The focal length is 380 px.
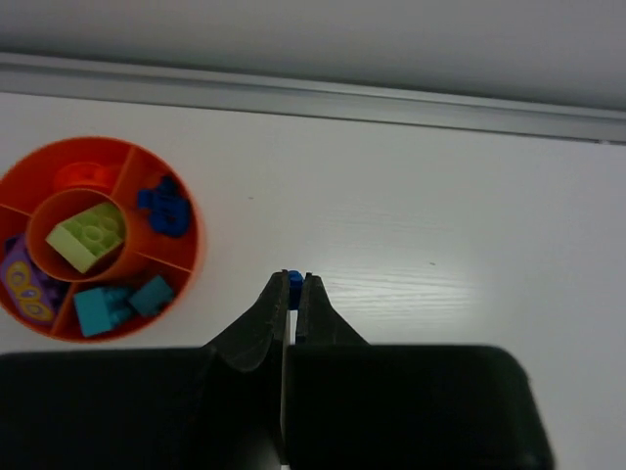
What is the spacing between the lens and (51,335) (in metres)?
0.26

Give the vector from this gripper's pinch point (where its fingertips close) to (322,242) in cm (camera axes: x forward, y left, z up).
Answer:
(24.6, -1.2, 1.2)

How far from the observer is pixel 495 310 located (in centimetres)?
42.0

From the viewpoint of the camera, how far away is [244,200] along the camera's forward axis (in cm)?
38.6

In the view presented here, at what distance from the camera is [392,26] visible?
349 millimetres

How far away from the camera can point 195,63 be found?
1.355 feet

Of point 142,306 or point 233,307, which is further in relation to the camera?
point 233,307

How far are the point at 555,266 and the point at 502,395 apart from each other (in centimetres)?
48.2

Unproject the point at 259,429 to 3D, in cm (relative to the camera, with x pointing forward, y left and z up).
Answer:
(6.1, 0.9, -3.1)

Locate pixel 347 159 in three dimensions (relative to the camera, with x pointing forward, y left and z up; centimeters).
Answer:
(40.7, -3.3, 8.1)

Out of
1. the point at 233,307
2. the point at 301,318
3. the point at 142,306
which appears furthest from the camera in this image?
the point at 233,307

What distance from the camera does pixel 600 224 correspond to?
1.481ft

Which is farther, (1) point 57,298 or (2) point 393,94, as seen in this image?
(2) point 393,94

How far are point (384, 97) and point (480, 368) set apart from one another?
44.0 centimetres

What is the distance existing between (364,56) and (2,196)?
13.33 inches

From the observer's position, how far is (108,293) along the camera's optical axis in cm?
27.7

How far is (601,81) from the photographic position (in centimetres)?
43.8

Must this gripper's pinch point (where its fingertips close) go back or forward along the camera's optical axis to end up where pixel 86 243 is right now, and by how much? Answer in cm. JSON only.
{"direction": "forward", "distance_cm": 9.9}

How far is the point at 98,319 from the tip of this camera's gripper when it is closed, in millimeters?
196

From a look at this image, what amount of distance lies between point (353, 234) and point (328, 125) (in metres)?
0.12

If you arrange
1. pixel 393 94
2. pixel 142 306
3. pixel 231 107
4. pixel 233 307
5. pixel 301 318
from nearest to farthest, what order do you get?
pixel 301 318, pixel 142 306, pixel 233 307, pixel 231 107, pixel 393 94

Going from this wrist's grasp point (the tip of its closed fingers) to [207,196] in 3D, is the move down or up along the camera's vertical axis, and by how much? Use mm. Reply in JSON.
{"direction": "up", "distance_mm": 57}

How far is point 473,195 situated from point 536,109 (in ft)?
0.49

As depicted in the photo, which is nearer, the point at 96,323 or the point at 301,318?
the point at 301,318

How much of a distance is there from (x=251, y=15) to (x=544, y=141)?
13.96 inches

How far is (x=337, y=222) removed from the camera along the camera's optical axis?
39.9 cm

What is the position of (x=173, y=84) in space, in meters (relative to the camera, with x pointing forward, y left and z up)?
(0.398, 0.150, 0.158)
